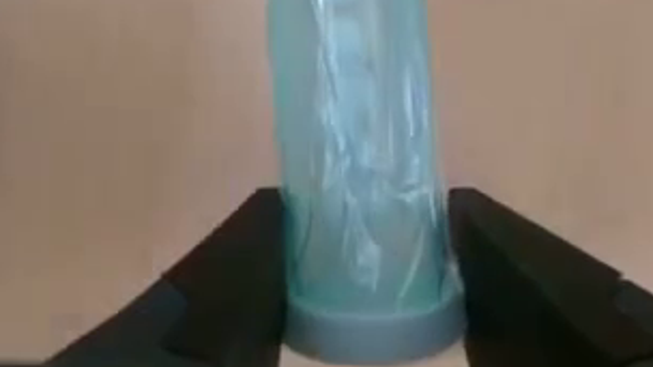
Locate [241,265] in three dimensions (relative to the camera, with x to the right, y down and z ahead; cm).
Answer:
(-1.0, 0.9, 8.3)

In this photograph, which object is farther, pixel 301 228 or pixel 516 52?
pixel 516 52

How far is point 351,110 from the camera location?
95mm

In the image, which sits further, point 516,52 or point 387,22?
point 516,52

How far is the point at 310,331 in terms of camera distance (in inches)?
3.60

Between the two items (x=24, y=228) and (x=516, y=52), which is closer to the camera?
(x=24, y=228)

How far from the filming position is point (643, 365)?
0.064 m

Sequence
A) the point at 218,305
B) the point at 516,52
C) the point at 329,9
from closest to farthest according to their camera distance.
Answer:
the point at 218,305 < the point at 329,9 < the point at 516,52

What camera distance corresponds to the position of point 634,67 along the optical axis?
0.185 metres

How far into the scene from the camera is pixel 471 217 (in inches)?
3.79

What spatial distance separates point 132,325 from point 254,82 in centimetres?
8.8

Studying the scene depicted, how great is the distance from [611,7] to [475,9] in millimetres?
40

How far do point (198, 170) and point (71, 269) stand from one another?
0.032 metres

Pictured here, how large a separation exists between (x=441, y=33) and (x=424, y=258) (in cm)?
8.3

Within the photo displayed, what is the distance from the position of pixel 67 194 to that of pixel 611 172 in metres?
0.135

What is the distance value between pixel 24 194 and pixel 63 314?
26mm

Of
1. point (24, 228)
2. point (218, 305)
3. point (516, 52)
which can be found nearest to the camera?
point (218, 305)

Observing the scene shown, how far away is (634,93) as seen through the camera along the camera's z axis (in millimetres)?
186

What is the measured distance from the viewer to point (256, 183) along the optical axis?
0.152 metres

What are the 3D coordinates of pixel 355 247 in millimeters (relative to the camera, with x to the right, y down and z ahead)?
(4, 8, 93)

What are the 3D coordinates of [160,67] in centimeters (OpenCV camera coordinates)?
(-3.4, -2.4, 14.1)

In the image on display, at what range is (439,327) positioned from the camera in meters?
0.093

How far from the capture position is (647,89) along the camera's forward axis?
0.616 feet
